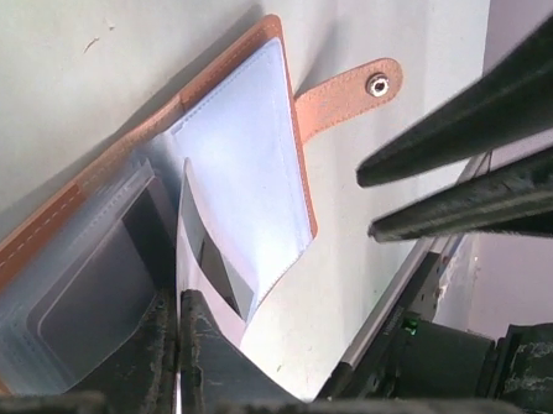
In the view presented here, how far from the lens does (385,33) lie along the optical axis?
11.89 inches

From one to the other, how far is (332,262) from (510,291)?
495 millimetres

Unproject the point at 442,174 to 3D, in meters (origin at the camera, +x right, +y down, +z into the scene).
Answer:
(0.133, -0.026, 0.468)

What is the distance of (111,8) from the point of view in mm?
132

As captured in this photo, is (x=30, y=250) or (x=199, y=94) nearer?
(x=30, y=250)

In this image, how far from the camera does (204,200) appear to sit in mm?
167

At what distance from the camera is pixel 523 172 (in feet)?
0.414

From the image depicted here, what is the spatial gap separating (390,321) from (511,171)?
28.7 centimetres

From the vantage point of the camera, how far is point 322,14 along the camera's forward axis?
23.3cm

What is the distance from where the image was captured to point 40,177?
0.120 metres

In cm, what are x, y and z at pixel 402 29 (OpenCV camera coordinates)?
(6.9, -10.1, 32.3)

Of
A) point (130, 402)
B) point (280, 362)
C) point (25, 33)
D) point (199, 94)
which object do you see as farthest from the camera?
point (280, 362)

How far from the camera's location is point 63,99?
123 millimetres

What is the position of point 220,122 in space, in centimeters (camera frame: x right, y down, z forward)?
(-1.8, -2.6, 16.9)

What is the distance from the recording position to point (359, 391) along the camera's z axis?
0.345 m

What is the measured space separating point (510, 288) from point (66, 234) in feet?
2.249

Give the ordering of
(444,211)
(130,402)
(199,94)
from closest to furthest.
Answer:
(130,402) → (444,211) → (199,94)

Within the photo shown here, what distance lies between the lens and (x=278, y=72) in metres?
0.192

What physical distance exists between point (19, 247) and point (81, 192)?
0.072 ft

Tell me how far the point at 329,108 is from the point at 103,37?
0.401 feet

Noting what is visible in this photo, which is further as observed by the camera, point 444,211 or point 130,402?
point 444,211

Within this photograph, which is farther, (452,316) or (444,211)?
(452,316)

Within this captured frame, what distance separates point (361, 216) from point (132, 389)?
0.848ft
